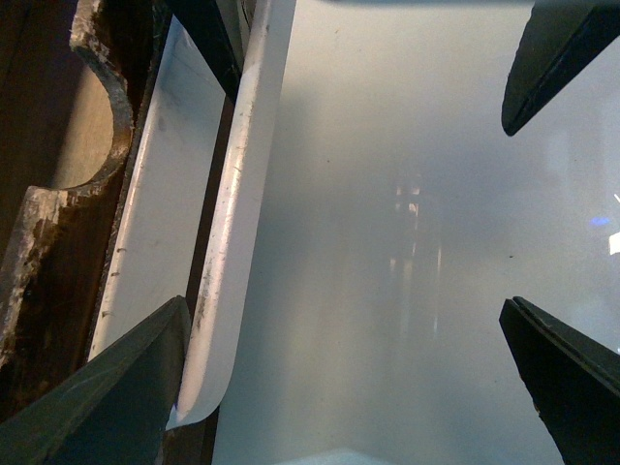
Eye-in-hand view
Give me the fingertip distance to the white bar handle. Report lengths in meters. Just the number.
0.042

